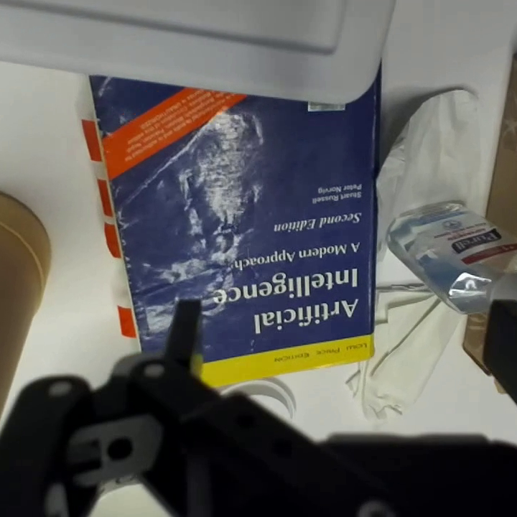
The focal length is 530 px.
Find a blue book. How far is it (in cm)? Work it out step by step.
Location: (243, 169)
Endpoints: (117, 230), (374, 234)
Size in the image = √((374 − 117)² + (234 − 230)²) = 257 px
Actual size ≈ 18.2 cm
Depth = focal length × actual size / size in the image = 530 × 18.2 / 257 = 37.5 cm
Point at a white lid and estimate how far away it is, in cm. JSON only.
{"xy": [294, 49], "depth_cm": 24.3}
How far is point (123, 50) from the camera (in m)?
0.231
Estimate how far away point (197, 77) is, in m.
0.241
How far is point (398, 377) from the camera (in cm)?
48.8
